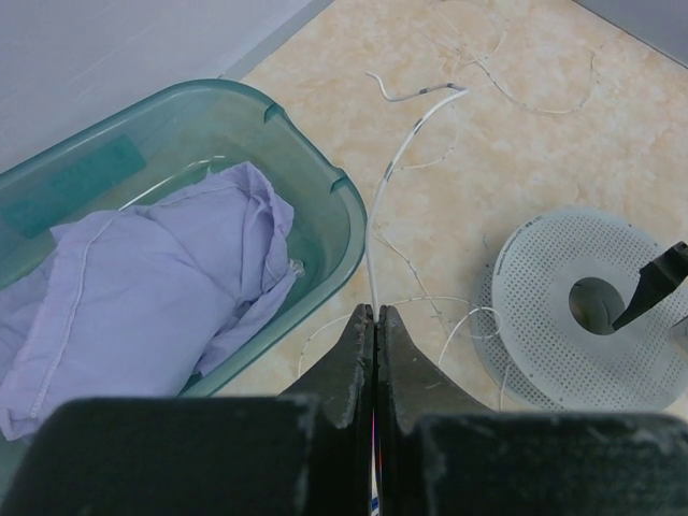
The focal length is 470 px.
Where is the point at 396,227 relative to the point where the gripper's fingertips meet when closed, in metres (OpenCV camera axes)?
(0.045, -0.052, 0.345)

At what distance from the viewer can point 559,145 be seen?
0.548 m

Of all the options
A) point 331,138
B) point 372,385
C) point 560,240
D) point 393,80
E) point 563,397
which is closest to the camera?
point 372,385

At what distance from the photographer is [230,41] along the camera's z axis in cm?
55.6

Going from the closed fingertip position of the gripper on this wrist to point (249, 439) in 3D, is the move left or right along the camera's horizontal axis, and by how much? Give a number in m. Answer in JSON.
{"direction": "left", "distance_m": 0.018}

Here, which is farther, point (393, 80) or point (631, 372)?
point (393, 80)

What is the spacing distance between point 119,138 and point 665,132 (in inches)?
24.99

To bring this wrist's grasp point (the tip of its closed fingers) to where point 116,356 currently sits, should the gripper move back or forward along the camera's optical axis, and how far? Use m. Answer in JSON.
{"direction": "forward", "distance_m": 0.200}

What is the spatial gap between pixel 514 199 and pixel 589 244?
0.371 feet

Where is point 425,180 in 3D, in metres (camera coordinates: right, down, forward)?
(0.092, -0.088, 0.518)

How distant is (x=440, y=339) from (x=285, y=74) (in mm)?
359

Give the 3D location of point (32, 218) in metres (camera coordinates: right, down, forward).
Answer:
(-0.274, -0.035, 0.428)

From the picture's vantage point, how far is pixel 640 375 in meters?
0.380

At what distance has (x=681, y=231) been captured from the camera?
513mm

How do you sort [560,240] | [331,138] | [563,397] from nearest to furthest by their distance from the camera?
1. [563,397]
2. [560,240]
3. [331,138]

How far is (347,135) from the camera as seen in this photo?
0.534 metres

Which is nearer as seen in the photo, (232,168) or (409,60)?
(232,168)

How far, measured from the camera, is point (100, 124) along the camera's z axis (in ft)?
1.384

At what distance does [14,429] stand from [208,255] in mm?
176

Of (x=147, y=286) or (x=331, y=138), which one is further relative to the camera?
(x=331, y=138)

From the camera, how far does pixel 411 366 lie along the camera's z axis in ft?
0.316

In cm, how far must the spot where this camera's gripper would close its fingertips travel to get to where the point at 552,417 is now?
11.6

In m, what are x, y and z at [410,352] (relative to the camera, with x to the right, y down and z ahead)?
(0.015, 0.021, 0.105)

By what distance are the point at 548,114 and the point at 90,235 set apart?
1.701 ft

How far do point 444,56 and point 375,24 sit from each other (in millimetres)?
100

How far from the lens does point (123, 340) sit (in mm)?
352

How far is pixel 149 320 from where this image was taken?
35.9 centimetres
